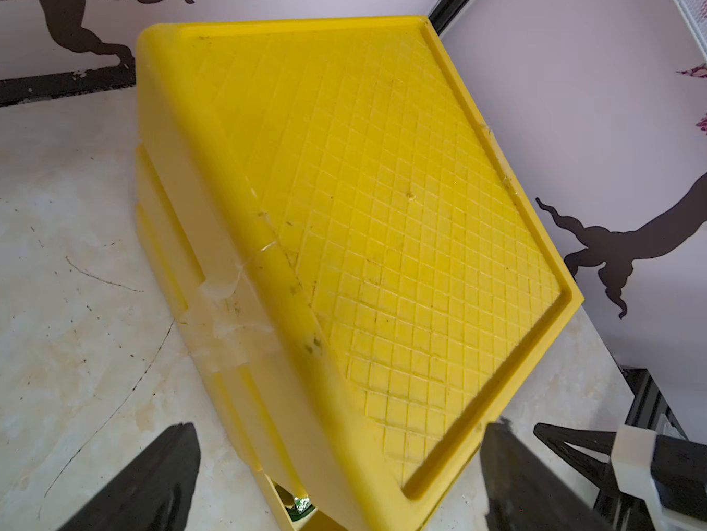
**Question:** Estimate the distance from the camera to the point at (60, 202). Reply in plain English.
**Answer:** Its depth is about 0.275 m.

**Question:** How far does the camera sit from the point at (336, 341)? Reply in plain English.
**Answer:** Depth: 0.133 m.

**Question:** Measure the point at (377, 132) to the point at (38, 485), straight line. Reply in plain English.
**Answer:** Somewhere around 0.309 m.

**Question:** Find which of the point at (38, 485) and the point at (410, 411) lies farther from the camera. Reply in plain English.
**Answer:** Looks like the point at (38, 485).

